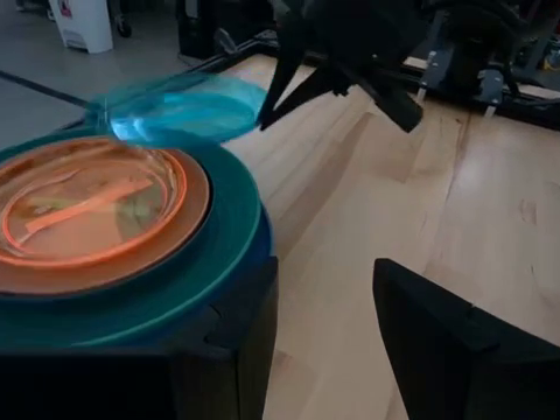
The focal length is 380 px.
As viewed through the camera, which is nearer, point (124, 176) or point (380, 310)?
point (380, 310)

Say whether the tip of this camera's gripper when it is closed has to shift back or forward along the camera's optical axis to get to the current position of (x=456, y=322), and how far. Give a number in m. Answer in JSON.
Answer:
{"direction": "back", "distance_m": 0.043}

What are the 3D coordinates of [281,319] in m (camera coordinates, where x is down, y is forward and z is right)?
(0.081, 0.278, 0.001)

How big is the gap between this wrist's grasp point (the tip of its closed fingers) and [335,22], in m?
0.184

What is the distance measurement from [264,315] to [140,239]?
0.220m

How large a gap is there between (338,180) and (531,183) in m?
0.243

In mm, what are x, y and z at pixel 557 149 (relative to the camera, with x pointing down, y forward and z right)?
(-85, 514, 393)

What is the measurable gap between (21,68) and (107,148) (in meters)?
3.004

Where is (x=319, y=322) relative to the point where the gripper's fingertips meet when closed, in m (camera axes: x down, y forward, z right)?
(0.063, 0.169, 0.014)

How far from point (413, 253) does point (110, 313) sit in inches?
9.84

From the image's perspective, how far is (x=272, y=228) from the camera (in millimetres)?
324

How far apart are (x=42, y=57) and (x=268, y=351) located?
349.3 centimetres

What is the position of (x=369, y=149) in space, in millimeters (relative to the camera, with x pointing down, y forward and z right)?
(-76, 475, 113)

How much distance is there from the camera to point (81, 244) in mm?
287

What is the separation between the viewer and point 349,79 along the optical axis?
28.0 cm

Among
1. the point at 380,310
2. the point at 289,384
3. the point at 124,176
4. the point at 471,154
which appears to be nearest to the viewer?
the point at 380,310

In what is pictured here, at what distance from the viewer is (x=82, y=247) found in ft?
0.931

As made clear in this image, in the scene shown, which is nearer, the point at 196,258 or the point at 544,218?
the point at 196,258

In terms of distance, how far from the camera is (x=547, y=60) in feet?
10.491

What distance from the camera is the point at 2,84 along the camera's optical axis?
249.4cm

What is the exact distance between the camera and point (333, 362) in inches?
10.05

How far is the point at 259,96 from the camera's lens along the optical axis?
12.81 inches

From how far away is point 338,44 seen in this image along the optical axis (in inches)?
9.47

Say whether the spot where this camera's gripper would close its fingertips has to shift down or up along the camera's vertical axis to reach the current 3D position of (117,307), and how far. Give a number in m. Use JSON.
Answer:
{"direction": "down", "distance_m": 0.043}

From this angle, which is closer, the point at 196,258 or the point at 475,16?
the point at 196,258

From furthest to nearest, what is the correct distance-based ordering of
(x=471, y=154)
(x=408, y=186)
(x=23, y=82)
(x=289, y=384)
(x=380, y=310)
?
1. (x=23, y=82)
2. (x=471, y=154)
3. (x=408, y=186)
4. (x=289, y=384)
5. (x=380, y=310)

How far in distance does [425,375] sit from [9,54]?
12.007ft
